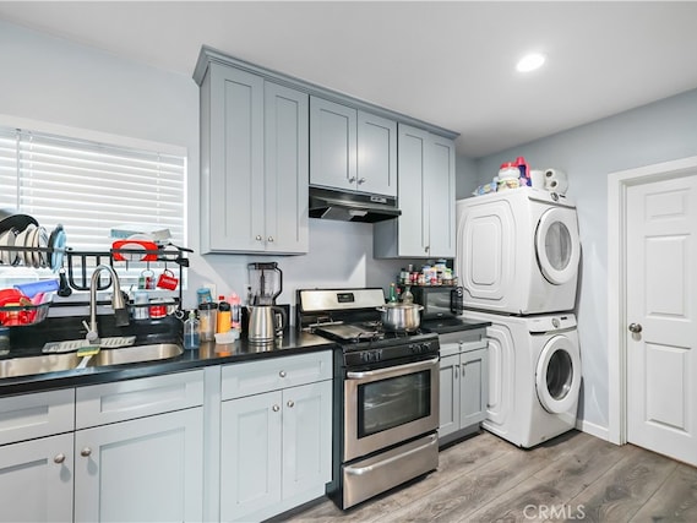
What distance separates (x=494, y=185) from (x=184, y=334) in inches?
102

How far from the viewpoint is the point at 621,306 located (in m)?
2.60

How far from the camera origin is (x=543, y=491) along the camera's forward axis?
201cm

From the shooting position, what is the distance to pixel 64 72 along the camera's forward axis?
5.77 feet

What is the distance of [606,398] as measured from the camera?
2.65 metres

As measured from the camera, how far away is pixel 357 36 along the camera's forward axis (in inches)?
67.1

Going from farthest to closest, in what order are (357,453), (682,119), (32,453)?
(682,119) → (357,453) → (32,453)

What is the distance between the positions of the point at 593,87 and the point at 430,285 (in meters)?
1.79

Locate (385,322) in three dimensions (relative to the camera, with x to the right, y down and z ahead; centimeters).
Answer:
(25, 42, 223)

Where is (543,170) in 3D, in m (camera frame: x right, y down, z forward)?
(1.74, -0.81, 2.92)

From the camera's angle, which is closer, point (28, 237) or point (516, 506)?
point (28, 237)

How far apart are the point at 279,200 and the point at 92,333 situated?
1.25m

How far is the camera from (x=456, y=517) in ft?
5.90

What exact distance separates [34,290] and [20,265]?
0.49 ft

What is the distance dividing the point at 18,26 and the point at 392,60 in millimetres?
1999

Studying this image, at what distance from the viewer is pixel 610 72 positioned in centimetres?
205

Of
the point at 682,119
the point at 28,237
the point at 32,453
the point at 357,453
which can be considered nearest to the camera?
the point at 32,453

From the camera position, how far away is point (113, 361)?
5.48 ft

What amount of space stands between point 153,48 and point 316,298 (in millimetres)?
1817

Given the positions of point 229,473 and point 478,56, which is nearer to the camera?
point 229,473

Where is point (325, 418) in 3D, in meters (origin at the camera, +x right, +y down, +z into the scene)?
(-0.13, 0.89, 1.83)

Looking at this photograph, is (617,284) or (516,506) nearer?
(516,506)

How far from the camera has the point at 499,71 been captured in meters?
2.02
